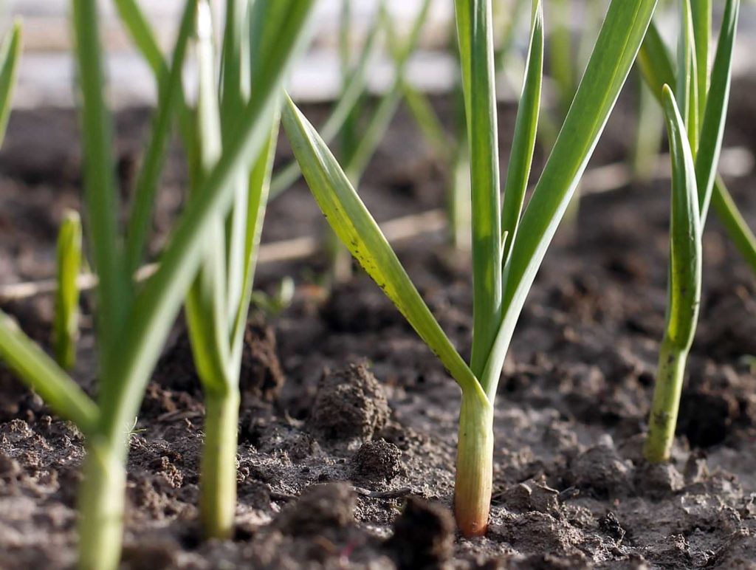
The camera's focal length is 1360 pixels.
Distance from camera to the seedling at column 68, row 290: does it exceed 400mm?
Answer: yes
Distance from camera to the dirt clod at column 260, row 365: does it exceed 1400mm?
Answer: no
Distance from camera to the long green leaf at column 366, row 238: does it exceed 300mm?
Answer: yes
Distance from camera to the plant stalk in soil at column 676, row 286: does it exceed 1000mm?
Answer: no
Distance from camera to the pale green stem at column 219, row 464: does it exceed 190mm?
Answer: yes
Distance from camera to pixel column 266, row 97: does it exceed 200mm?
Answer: yes
